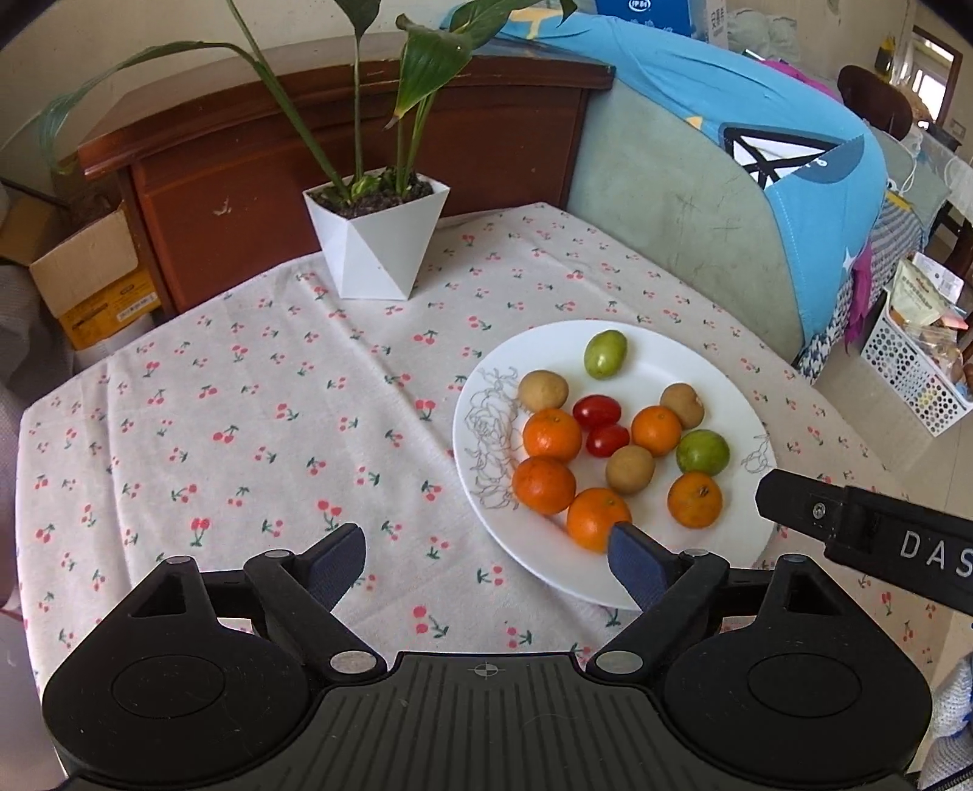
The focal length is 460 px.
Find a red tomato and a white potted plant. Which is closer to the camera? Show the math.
Red tomato: at (606, 440), depth ≈ 24.6 cm
White potted plant: at (373, 221), depth ≈ 27.2 cm
Depths: 24.6 < 27.2
Closer to the camera: red tomato
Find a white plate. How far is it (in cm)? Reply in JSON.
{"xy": [488, 421], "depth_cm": 25.7}
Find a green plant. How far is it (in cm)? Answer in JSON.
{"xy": [433, 56], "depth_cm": 12.3}
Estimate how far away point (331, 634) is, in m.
0.07
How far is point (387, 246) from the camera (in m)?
0.30
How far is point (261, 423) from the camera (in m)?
0.26
